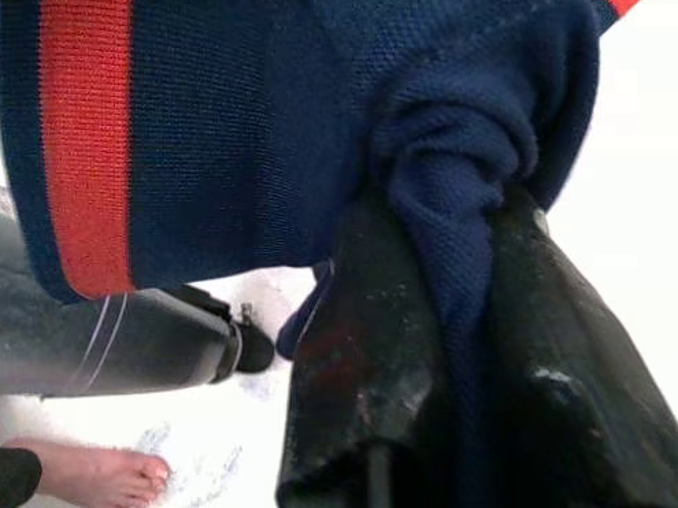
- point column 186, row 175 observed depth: 10.5 centimetres.
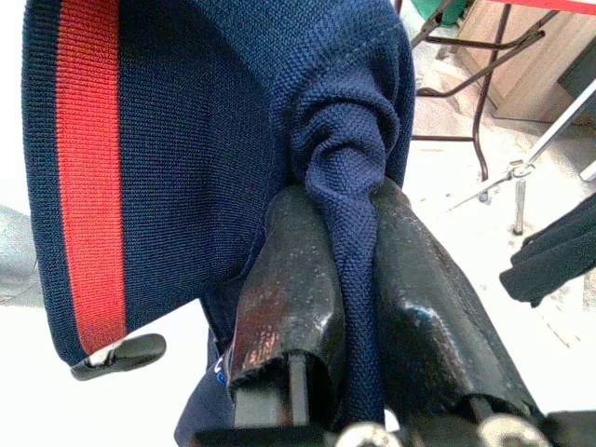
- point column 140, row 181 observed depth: 10.2 centimetres.
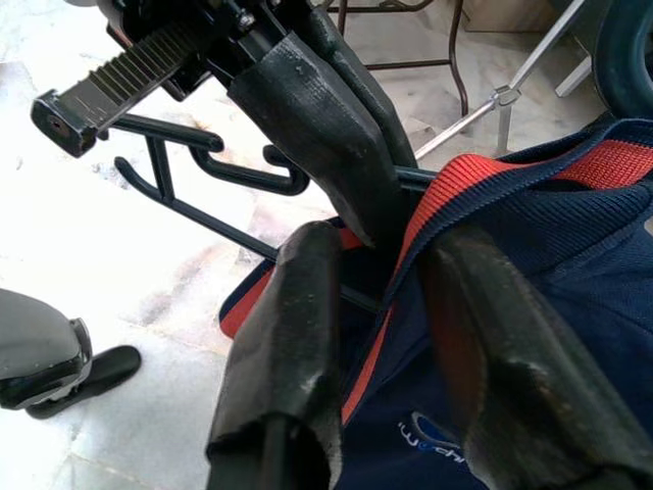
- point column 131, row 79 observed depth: 9.5 centimetres.
